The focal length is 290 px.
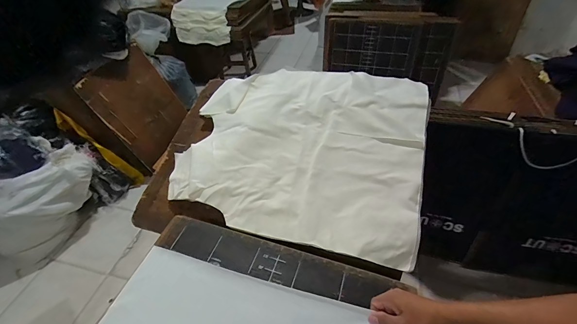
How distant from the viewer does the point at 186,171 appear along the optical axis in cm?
89.8

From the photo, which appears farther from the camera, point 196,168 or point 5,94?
point 5,94

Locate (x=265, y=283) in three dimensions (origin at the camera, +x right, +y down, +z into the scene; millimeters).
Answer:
(-48, 252, 602)

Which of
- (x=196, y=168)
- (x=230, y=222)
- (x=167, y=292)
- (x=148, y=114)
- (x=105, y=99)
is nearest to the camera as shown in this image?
(x=167, y=292)

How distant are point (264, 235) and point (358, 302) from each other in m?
0.284

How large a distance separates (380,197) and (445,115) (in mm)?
545

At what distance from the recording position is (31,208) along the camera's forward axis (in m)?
1.490

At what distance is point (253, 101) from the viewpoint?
3.150ft

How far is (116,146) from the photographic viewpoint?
74.76 inches

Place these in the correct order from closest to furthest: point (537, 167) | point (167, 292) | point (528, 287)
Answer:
point (167, 292)
point (537, 167)
point (528, 287)

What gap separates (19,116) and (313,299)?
6.257ft

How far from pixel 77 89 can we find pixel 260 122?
4.422 feet

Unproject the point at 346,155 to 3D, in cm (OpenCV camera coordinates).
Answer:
(16.8, -1.9, 85.0)

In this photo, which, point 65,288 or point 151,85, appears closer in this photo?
point 65,288

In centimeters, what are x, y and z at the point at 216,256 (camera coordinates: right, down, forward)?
(-16.5, 21.8, 67.4)

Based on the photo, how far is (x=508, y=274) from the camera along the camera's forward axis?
1.471 meters

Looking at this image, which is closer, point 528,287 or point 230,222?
point 230,222

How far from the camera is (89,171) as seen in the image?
5.344 ft

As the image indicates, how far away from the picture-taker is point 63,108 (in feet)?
5.722

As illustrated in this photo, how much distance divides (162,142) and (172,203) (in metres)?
1.413

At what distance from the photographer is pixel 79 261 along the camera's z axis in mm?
1685

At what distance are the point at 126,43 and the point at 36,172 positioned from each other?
0.912 m

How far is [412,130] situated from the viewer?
0.835 metres
